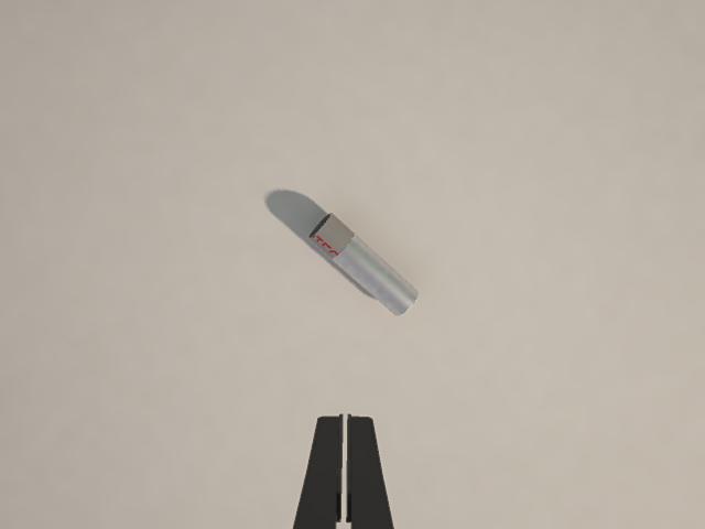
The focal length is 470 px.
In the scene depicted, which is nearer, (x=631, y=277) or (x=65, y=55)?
(x=65, y=55)

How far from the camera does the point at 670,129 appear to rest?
19.2cm

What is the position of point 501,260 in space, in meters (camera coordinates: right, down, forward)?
(0.065, -0.002, 0.205)

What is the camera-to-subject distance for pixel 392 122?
0.614 ft

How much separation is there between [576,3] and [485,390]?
165 millimetres

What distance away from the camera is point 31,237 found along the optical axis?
0.636ft

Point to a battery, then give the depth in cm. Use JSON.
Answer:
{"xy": [364, 265], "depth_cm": 18.8}

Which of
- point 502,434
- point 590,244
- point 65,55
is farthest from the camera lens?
point 502,434

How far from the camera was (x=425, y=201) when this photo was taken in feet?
0.644

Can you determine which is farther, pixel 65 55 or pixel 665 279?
pixel 665 279

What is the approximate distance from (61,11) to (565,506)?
0.314m

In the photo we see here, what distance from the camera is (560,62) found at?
0.602 feet

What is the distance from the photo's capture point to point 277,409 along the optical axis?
22.1cm

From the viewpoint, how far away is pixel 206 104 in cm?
18.2

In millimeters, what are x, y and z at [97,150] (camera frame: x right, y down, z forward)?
(-100, -45, 186)

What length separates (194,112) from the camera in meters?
0.183

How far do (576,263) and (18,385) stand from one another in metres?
0.255
